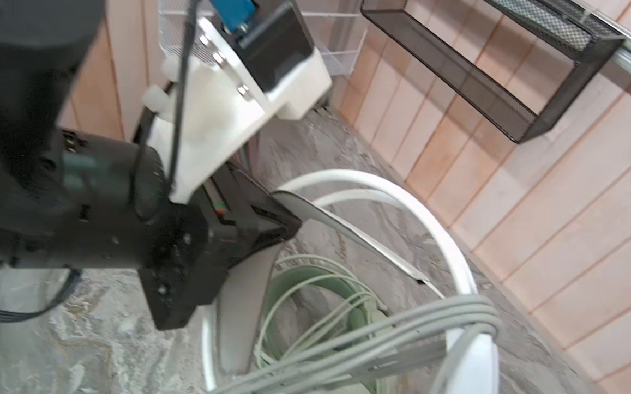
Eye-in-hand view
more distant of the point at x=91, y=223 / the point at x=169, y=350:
the point at x=169, y=350
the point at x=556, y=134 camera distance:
57 centimetres
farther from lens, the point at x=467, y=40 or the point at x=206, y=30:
the point at x=467, y=40
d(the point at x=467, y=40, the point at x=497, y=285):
41 centimetres
